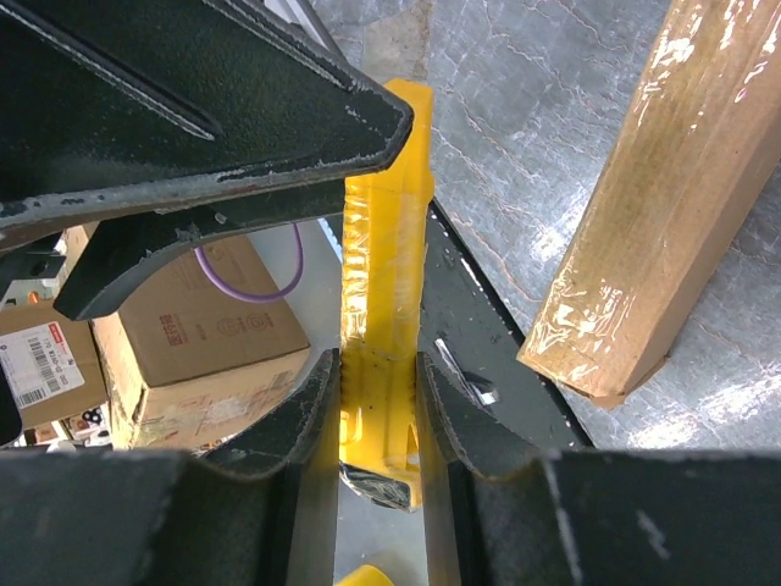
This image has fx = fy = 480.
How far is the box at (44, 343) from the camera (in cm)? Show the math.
Actual size ~ 12.2 cm
Edge pixels: (32, 304), (66, 416)
Size in pixels = sqrt((66 - 32)**2 + (416 - 304)**2) = 117 px
Depth = focal length * actual size / size in pixels = 480 * 12.2 / 117 = 50.1 cm
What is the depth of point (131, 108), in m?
0.087
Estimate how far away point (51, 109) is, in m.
0.086
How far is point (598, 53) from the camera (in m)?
0.290
